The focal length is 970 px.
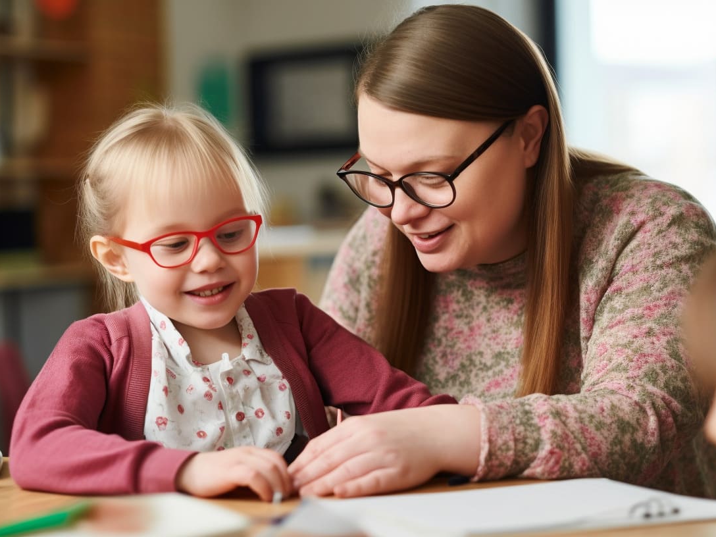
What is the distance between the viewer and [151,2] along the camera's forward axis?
509 cm

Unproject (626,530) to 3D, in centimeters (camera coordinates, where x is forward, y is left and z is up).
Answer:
(77, -22, -21)

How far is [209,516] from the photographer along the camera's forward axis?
2.55 ft

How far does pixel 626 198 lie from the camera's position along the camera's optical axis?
1.33m

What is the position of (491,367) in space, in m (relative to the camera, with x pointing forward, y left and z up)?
(1.45, -0.20, -0.15)

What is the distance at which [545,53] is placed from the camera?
505 centimetres

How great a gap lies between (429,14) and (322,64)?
13.4ft

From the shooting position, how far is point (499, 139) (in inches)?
50.5

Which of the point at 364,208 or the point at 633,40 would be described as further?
the point at 633,40

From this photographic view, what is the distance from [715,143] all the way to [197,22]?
2.82 metres

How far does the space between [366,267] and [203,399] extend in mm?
520

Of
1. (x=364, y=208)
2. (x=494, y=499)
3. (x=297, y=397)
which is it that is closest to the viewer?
(x=494, y=499)

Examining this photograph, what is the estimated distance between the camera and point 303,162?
5.42 metres

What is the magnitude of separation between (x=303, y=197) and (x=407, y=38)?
4104mm

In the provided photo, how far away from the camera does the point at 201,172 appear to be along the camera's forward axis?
1161mm

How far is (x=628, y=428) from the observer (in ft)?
3.34

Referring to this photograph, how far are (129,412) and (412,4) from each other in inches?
160

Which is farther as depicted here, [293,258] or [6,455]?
[293,258]

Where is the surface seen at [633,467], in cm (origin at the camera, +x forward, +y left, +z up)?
(103, -29, -21)

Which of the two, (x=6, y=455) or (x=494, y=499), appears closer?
(x=494, y=499)

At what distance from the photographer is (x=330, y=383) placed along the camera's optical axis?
1.23m

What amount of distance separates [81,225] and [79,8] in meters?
3.85

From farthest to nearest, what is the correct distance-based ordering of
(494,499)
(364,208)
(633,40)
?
(633,40) → (364,208) → (494,499)
